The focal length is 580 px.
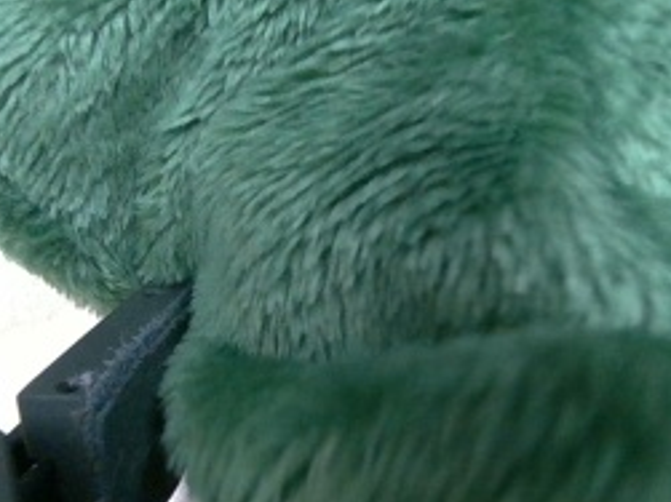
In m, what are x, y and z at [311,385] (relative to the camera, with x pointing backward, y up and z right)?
(-0.073, -0.017, -0.003)

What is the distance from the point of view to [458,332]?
68 millimetres

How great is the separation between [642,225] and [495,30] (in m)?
0.03

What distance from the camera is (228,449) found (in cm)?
7.4

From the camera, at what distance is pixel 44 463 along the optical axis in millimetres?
79

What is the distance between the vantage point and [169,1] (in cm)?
8.9

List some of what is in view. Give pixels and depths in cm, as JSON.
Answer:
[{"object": "plush", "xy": [431, 204], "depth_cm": 7.1}]

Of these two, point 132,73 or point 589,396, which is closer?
point 589,396

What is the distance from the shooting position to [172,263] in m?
0.10

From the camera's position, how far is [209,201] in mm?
87

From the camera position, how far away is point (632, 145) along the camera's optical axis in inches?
2.87

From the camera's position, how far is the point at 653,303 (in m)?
0.06

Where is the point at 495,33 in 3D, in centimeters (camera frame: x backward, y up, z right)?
(-7.5, 2.8, 2.1)

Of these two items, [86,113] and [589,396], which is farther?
[86,113]

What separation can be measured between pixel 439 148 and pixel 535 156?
0.01 metres

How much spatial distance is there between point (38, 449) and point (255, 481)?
0.03m

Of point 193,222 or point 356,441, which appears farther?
point 193,222
